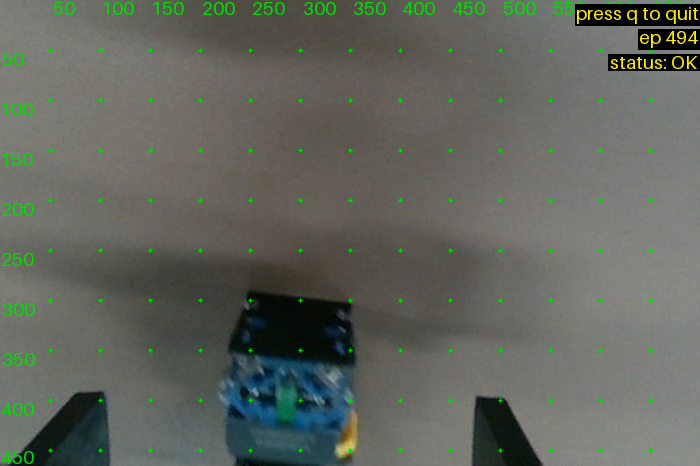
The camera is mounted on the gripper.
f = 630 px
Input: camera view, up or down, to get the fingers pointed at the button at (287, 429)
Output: down
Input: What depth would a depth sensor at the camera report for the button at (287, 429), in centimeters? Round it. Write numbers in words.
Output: seventeen centimetres
